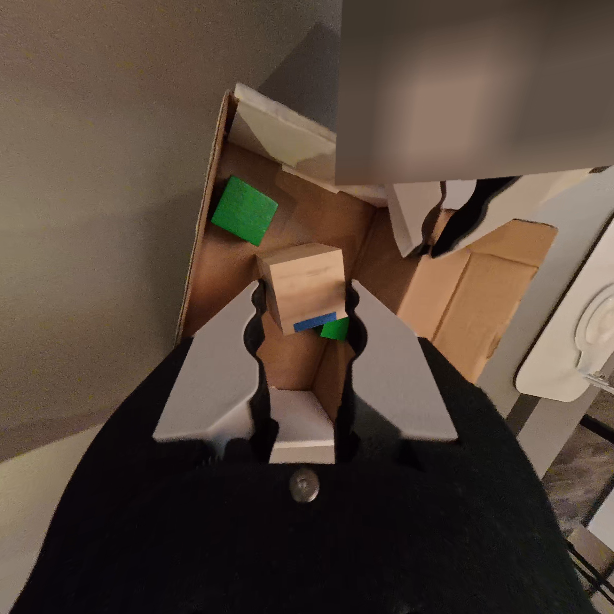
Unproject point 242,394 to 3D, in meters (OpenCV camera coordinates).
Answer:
(-0.018, 0.024, 0.071)

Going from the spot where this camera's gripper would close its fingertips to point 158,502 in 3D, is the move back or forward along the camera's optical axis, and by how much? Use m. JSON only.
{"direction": "back", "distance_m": 0.106}

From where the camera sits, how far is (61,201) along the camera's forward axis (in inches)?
4.87

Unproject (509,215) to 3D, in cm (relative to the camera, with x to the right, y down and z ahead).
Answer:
(7.9, -3.6, 10.1)

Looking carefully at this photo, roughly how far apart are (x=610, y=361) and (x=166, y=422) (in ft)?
1.80

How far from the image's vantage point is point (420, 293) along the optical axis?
16.8cm

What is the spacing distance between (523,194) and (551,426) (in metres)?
0.44

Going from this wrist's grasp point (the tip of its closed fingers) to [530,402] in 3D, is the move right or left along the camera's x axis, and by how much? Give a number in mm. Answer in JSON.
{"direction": "right", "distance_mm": 283}

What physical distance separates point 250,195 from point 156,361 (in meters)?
0.12

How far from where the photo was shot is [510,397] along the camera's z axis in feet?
1.01

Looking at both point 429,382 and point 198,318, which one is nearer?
point 429,382

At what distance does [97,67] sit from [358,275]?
16.7 centimetres

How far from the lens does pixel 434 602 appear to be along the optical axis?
0.04m

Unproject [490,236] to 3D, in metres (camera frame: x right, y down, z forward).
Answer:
(0.115, -0.045, 0.162)

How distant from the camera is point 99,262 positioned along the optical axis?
13.7 centimetres

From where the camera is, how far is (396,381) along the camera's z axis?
0.08 meters

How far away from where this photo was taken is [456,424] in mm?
65

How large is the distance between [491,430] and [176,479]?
7.2cm

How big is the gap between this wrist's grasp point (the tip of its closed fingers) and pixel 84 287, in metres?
0.12

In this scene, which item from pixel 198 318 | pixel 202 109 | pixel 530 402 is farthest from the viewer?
pixel 530 402

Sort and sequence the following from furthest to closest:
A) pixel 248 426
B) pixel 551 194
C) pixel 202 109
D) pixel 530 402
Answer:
pixel 530 402
pixel 202 109
pixel 551 194
pixel 248 426

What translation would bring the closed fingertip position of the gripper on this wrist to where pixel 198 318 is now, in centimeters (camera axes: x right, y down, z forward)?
(-6.8, 2.2, 0.8)

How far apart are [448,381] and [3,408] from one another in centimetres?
22.6

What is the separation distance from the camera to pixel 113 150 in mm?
123

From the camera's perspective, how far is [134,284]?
0.477 ft
